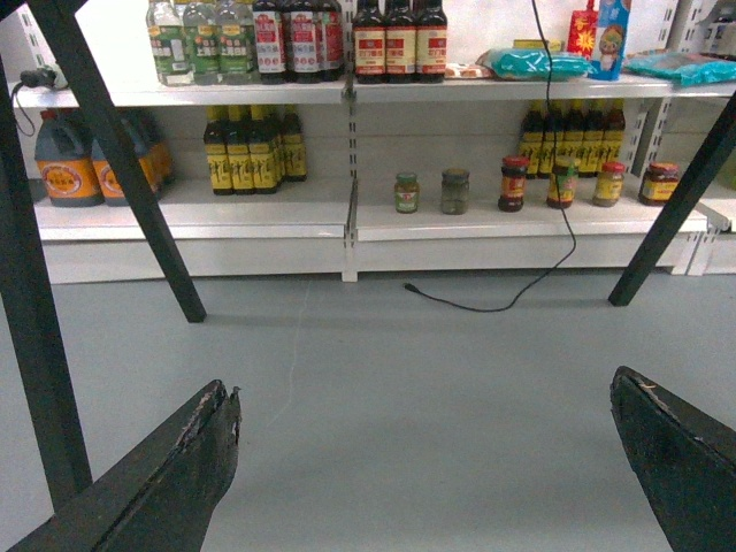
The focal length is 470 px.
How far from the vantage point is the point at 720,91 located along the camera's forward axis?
1.05 m

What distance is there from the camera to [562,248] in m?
1.20

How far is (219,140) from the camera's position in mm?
1263

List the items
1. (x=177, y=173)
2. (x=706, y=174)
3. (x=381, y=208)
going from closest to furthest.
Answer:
(x=706, y=174), (x=381, y=208), (x=177, y=173)

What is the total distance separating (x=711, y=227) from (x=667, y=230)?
1.147 feet

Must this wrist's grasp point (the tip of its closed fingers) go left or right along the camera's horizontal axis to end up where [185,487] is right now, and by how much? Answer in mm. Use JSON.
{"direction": "left", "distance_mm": 41}

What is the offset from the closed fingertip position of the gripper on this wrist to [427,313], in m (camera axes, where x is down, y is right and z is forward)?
(0.050, 0.121, 1.023)

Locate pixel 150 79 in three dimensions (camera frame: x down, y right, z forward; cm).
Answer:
(-51.8, -56.7, 117.1)

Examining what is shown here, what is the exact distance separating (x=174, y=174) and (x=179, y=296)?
62.1 cm

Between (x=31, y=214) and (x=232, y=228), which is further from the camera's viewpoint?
(x=232, y=228)

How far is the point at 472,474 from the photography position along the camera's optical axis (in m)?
0.74

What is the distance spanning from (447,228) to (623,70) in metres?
0.65

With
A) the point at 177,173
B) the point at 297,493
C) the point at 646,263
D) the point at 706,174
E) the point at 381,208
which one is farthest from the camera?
the point at 177,173

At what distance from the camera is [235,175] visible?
1.31m

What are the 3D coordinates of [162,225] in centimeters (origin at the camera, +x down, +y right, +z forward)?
(-11.2, -41.0, 89.8)

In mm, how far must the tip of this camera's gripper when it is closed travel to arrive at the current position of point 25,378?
602

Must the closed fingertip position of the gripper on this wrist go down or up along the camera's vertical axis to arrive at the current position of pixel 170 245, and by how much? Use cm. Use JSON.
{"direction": "up", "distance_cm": 9.9}

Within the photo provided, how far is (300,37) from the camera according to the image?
1.08 m

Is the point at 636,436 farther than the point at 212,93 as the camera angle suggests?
No

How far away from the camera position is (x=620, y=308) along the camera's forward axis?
3.714 ft

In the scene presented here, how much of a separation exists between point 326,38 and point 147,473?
4.001 feet

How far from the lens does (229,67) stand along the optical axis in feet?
3.57

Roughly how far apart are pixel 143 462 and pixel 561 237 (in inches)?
48.41

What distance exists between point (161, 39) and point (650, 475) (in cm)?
124.0

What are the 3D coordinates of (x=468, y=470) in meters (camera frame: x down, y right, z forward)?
(0.306, 0.154, 0.745)

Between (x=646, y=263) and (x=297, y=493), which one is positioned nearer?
(x=297, y=493)

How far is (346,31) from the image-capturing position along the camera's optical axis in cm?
120.3
